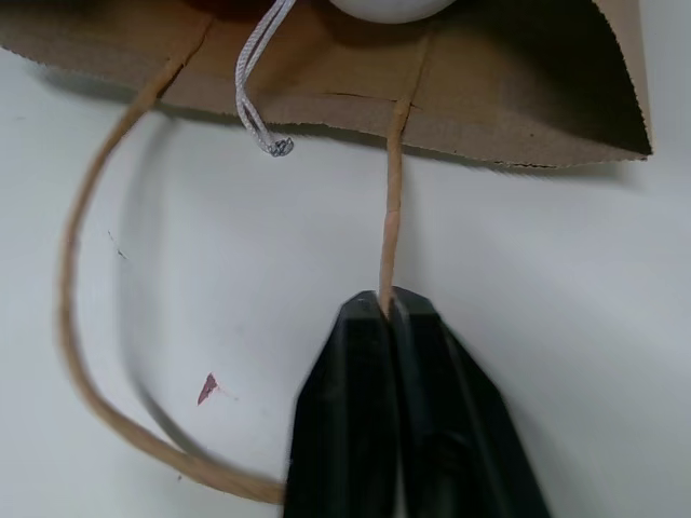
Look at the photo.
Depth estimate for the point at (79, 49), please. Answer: Estimated at 0.134 m.
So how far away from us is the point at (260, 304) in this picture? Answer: Somewhere near 0.105 m.
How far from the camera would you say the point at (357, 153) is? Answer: That's 0.123 m.
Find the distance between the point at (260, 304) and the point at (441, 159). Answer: It comes to 0.061 m.
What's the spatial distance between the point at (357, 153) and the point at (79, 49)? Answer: 0.096 m
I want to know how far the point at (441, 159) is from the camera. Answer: Approximately 0.115 m.
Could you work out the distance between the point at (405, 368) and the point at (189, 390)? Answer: roughly 0.053 m
